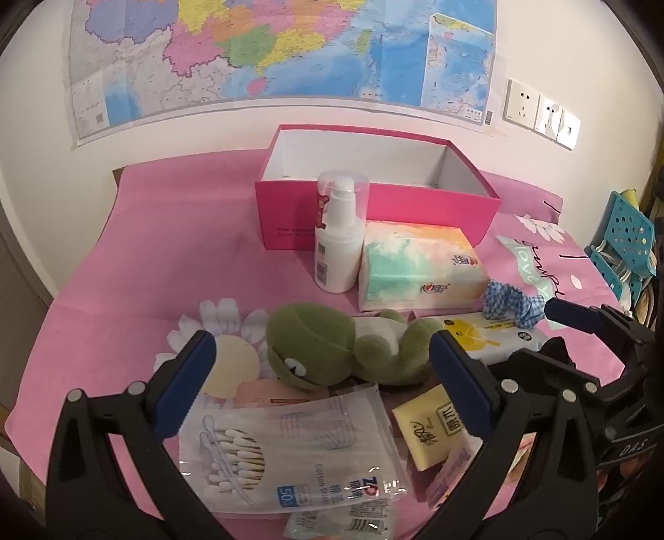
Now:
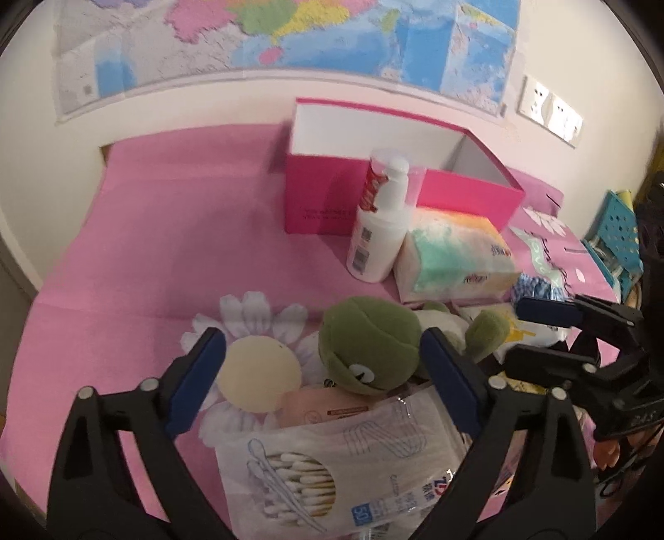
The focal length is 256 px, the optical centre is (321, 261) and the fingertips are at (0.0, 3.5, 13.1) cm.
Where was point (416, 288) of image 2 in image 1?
[369, 297]
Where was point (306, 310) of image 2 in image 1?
[267, 315]
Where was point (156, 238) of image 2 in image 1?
[155, 254]
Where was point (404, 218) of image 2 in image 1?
[356, 233]
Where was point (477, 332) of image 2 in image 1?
[407, 339]
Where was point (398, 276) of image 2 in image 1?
[359, 287]
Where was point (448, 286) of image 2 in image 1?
[404, 296]
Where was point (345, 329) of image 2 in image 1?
[280, 328]
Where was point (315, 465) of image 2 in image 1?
[251, 443]
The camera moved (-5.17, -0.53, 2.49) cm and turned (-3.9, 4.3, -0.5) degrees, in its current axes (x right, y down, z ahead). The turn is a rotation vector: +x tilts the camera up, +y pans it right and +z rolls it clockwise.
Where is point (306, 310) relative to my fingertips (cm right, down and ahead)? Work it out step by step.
In image 1: (267, 315)
Lens distortion: small
Without the rotation = (267, 315) rotated by (3.9, -4.3, 0.5) degrees = (247, 297)
Disparity in x = 247 - 306 = -59 px
Pixels from centre = 247 - 321 = -74 px
Depth = (focal length · move right - pixels from centre · move ahead) / disparity = (256 · (-5.17) - (-74) · 2.49) / (-59) = (-1323.52 - (-184.26)) / (-59) = -1139.26 / (-59) = 19.3 cm
Right of the camera = (x - centre x) · depth / focal length = (306 - 321) · 19.3 / 256 = -1.1 cm
Down from the camera = (y - centre y) · depth / focal length = (310 - 261) · 19.3 / 256 = 3.7 cm
From the fingertips = (right, down, depth) - fingertips = (-1.1, 3.7, 19.3) - (0.0, 3.5, 13.1) = (-1.1, 0.2, 6.2) cm
Is that point where the fingertips would close? no
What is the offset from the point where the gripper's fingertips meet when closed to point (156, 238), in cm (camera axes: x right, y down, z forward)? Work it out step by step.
In image 1: (155, 254)
Lens distortion: too large to triangulate
Estimated depth ≈ 24.1 cm
Right of the camera ≈ -18.4 cm
Down from the camera ≈ -2.6 cm
From the fingertips = (right, down, depth) - fingertips = (-18.4, -2.6, 24.1) - (0.0, 3.5, 13.1) = (-18.4, -6.1, 11.0) cm
Is that point where the fingertips would close? no
